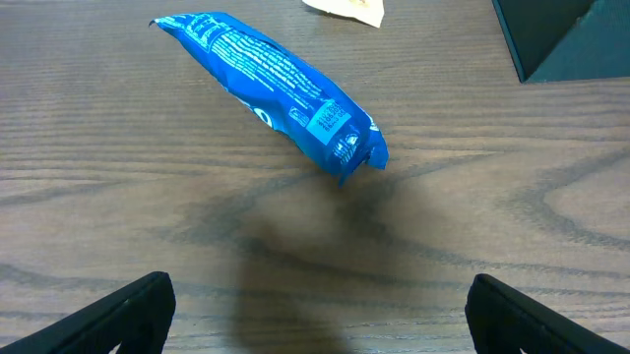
Q1. how much left or right till im lined up with the blue packet
A1. left by 17 millimeters

Q2. The blue packet — how far ahead of the fingertips along the approach axis?
[A] 36 millimeters
[B] 66 millimeters
[C] 123 millimeters
A2. [C] 123 millimeters

